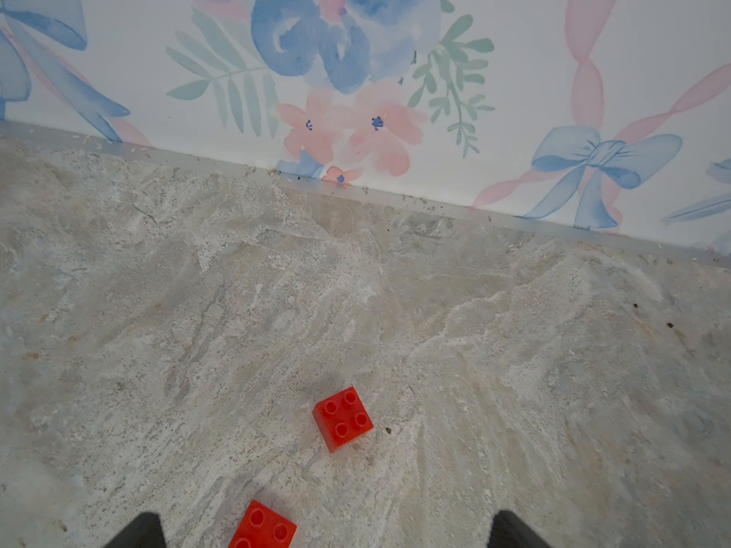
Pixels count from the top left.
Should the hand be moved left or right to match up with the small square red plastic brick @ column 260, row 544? Left.
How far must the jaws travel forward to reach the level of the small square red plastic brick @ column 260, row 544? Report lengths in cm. 7.4 centimeters.
